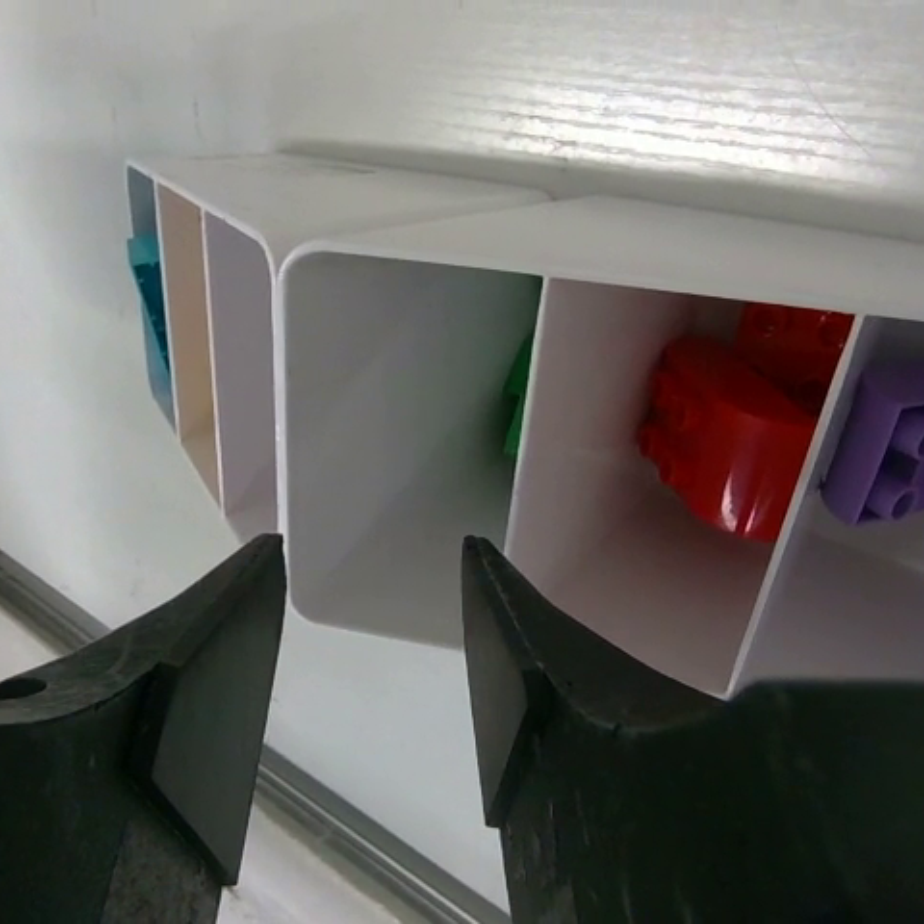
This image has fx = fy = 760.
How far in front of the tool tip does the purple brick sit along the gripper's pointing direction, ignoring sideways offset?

2.5 centimetres.

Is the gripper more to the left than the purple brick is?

Yes.

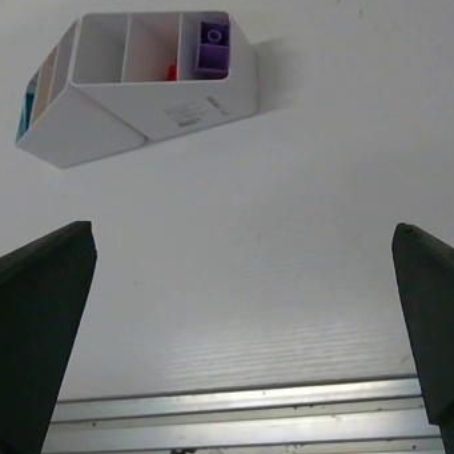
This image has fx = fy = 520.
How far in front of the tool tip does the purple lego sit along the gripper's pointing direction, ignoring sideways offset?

34.3 centimetres.

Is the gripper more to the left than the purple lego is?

No.

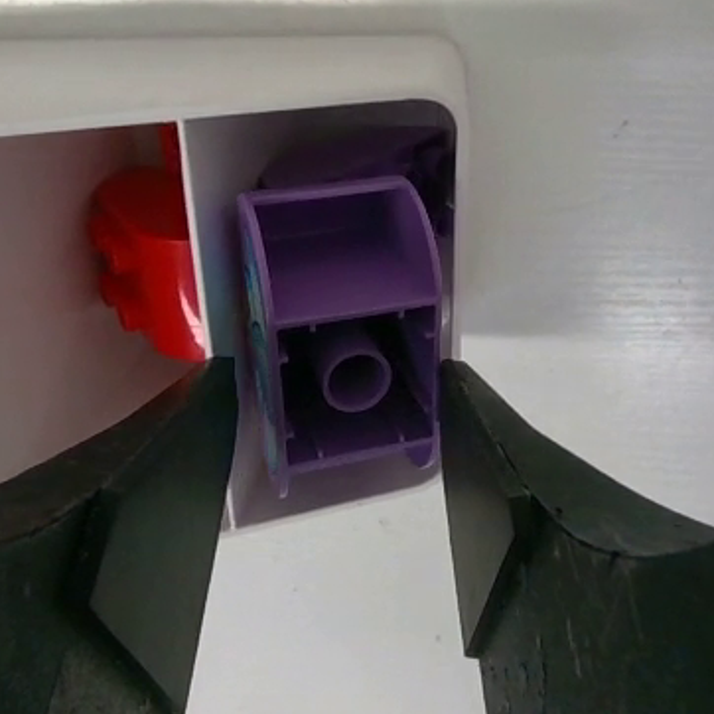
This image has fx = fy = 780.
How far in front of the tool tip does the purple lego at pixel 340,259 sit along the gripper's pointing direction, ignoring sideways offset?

1.6 centimetres.

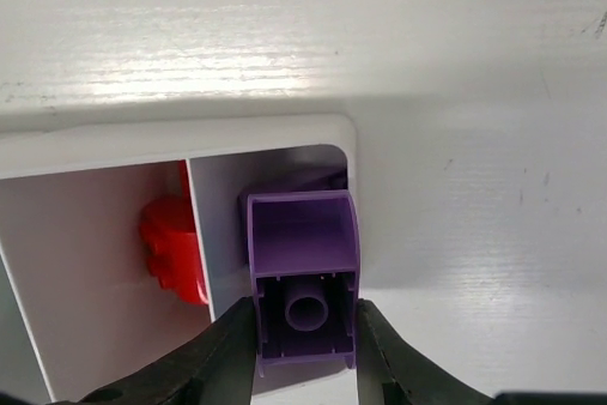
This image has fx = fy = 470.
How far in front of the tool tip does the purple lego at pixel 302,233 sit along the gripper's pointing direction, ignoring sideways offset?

2.0 centimetres.

